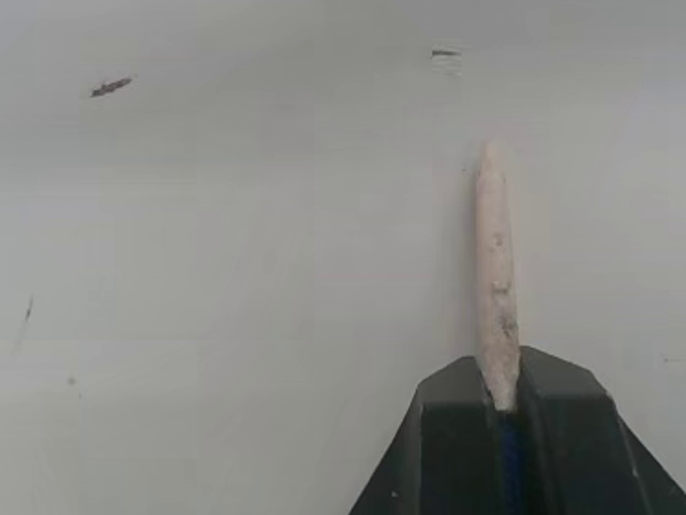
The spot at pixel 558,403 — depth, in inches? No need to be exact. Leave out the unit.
3

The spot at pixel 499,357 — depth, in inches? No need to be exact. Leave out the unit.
4

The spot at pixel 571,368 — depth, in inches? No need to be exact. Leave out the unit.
3

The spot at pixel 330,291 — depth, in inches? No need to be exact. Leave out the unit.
5

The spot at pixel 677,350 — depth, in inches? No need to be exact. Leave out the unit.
4

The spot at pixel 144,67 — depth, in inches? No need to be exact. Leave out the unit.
6

